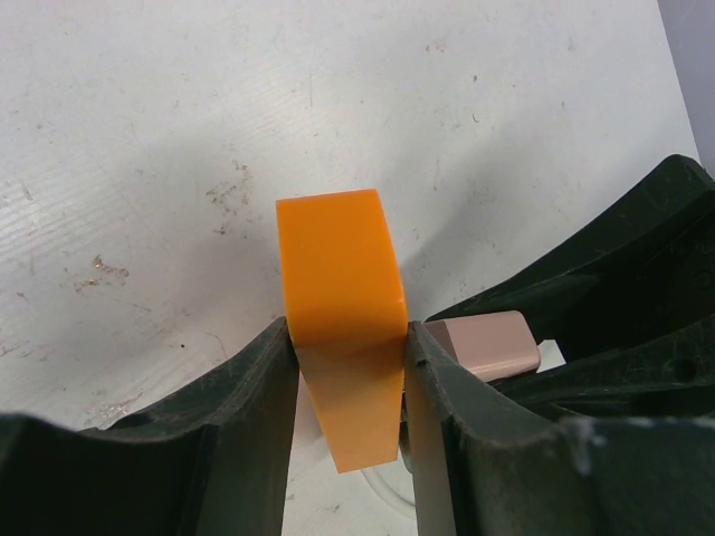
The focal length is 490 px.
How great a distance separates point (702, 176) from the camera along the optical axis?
6.71 inches

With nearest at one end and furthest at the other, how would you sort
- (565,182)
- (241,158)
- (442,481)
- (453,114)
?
(442,481), (241,158), (453,114), (565,182)

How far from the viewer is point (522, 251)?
0.368 m

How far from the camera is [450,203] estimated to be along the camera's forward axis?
0.326 meters

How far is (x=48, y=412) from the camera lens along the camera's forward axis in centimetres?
19.8

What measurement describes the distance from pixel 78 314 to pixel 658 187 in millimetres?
238

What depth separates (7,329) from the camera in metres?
0.191

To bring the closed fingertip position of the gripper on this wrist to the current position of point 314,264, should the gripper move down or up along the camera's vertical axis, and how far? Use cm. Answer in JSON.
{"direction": "up", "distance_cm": 2.0}

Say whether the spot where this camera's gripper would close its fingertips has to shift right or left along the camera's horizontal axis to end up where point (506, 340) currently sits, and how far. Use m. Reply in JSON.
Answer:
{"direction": "right", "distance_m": 0.057}

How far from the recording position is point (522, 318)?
18.5 cm

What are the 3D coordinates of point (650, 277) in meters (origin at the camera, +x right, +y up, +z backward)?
(0.118, -0.004, -0.191)

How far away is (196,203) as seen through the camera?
233 millimetres

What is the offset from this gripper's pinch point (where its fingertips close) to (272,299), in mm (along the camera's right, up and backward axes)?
(-43, 2, -105)

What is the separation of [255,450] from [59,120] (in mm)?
181

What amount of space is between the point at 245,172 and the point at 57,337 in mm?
112

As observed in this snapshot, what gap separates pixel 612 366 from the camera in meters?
0.162

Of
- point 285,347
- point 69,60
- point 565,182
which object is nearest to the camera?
point 285,347

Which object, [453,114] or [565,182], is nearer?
[453,114]

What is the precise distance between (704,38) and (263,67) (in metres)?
0.561

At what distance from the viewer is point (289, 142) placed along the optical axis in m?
0.261

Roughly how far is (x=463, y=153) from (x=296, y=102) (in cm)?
12.8

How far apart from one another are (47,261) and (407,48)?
0.236 meters

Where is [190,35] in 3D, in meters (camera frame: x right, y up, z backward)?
(-0.080, 0.111, -0.232)

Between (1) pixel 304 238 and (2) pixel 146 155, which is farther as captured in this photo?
(2) pixel 146 155

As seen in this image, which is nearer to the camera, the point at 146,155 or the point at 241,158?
the point at 146,155

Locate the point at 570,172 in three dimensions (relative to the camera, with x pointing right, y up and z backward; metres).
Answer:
(0.181, 0.081, -0.406)

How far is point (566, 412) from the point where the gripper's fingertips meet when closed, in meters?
0.087
